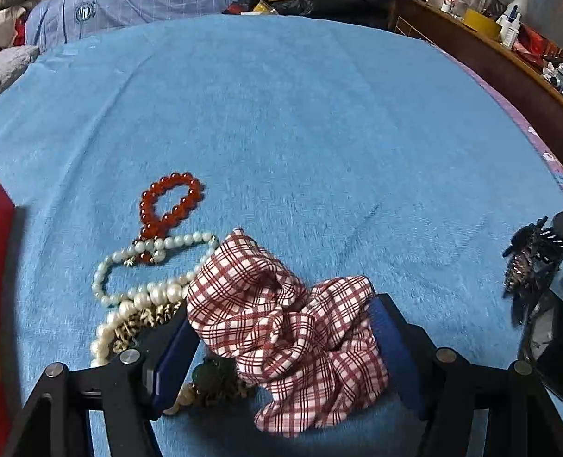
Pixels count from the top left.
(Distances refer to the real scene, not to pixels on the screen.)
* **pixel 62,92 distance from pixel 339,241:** 14.7 inches
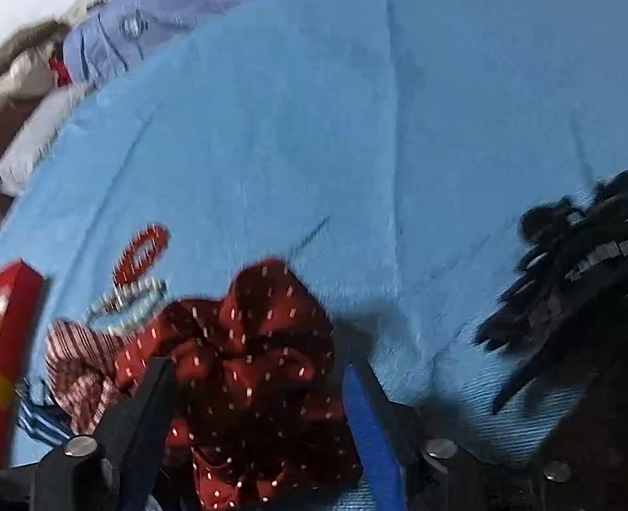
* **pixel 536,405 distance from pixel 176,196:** 10.6 inches
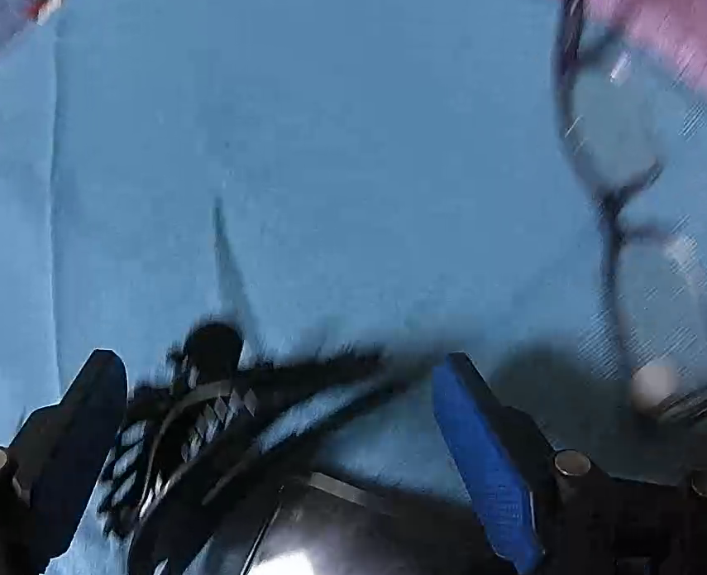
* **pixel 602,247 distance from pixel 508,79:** 3.2 inches
